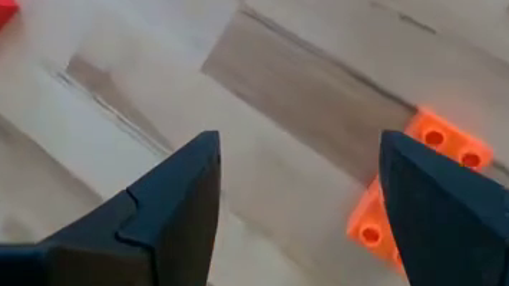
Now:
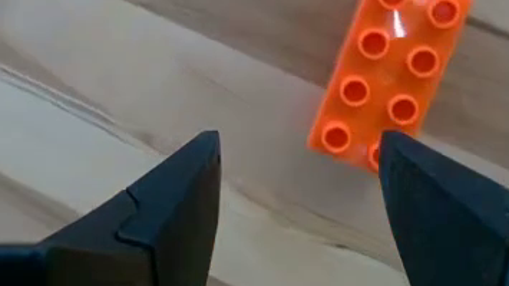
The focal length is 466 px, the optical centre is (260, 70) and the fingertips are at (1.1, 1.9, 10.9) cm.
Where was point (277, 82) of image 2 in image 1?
[331, 176]
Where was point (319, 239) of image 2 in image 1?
out of view
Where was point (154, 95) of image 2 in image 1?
[232, 163]
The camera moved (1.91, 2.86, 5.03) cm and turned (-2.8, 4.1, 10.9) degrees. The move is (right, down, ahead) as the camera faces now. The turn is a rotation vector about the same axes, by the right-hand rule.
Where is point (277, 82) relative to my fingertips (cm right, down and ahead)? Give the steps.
Same point in image 1: (331, 176)
Lens distortion: small
Without the rotation = (331, 176) rotated by (2.8, -4.1, -10.9) degrees = (313, 140)
Disparity in y = 140 - 82 = 58 px
Pixels from centre = 140 - 70 = 70 px
Depth = (focal length · move down - pixels from centre · move ahead) / disparity = (466 · 2.86 - 70 · 5.03) / 58 = (1332.76 - 352.1) / 58 = 980.66 / 58 = 16.9 cm
Right of the camera = (x - centre x) · depth / focal length = (277 - 260) · 16.9 / 466 = 0.6 cm
Down from the camera = (y - centre y) · depth / focal length = (82 - 70) · 16.9 / 466 = 0.4 cm
Offset = (right, down, depth) - fingertips = (0.6, 0.4, 16.9) - (1.1, 1.9, 10.9) = (-0.5, -1.5, 6.0) cm
Would closing now pinch that exact spot? no
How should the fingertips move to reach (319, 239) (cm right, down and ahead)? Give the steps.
Same point in image 1: out of view, so can't triangulate
Depth ≈ 17.9 cm
Right of the camera = (x - centre x) · depth / focal length = (319 - 260) · 17.9 / 466 = 2.3 cm
Down from the camera = (y - centre y) · depth / focal length = (239 - 70) · 17.9 / 466 = 6.5 cm
Offset = (right, down, depth) - fingertips = (2.3, 6.5, 17.9) - (1.1, 1.9, 10.9) = (1.2, 4.6, 7.0) cm
Would closing now pinch that exact spot? no
